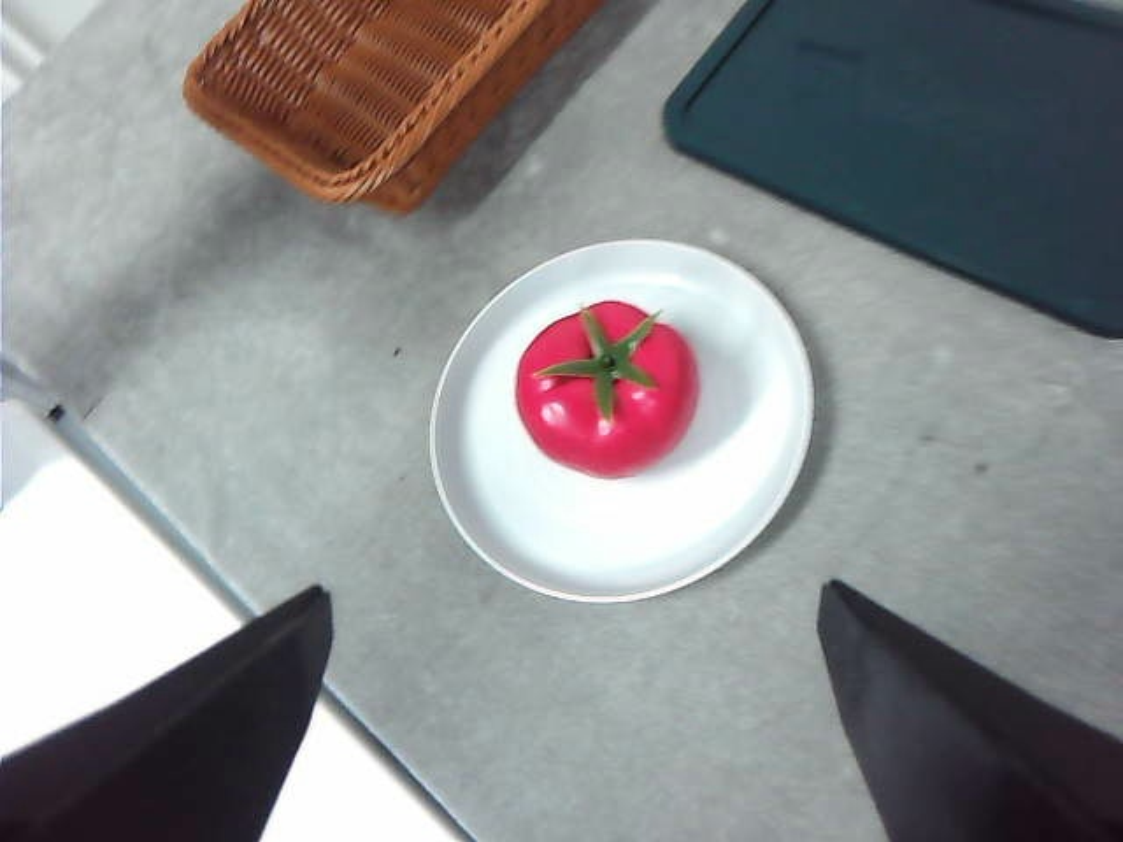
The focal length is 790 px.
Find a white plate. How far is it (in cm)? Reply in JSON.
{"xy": [574, 535], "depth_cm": 37.3}
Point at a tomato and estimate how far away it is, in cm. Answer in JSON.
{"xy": [606, 381], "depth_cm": 33.0}
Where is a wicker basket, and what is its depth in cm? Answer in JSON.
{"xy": [360, 97], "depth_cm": 52.3}
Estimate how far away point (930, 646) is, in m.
0.099
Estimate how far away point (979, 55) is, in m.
0.405
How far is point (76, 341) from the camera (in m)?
0.529
